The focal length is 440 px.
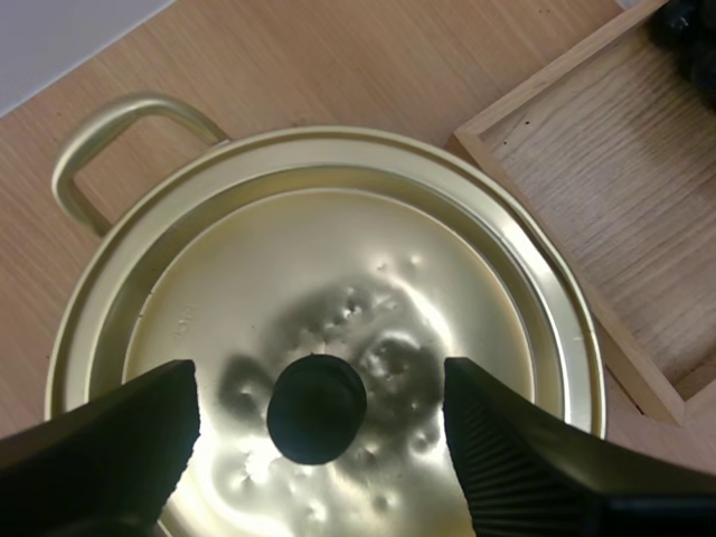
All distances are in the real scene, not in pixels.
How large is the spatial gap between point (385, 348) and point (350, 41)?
0.556 ft

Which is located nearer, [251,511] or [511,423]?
[511,423]

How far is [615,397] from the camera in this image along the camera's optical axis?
0.207 metres

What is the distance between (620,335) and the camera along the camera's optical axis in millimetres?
187

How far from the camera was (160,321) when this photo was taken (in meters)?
0.140

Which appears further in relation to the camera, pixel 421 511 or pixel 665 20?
pixel 665 20

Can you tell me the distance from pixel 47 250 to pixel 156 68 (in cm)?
10.7

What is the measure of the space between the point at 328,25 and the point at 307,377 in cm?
19.4

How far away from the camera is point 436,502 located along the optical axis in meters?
0.132

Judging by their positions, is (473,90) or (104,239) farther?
(473,90)

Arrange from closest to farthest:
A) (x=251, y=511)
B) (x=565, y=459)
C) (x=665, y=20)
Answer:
(x=565, y=459) < (x=251, y=511) < (x=665, y=20)

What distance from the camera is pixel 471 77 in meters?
0.223

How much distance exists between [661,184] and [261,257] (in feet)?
0.635

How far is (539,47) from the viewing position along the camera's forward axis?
0.739ft

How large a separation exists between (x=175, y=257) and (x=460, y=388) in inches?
3.88

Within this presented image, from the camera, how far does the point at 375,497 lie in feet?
0.429

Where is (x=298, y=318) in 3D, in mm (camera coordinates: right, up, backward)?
(-21, -16, -137)

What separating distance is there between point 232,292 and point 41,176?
152 mm

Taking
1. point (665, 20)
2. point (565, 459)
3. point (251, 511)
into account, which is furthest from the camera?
point (665, 20)

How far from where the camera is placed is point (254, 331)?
0.451 feet

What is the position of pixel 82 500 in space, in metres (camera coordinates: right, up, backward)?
(-0.047, -0.038, -0.071)

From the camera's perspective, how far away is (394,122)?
0.725 feet

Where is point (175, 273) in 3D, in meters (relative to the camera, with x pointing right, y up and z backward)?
(-0.062, -0.002, -0.142)
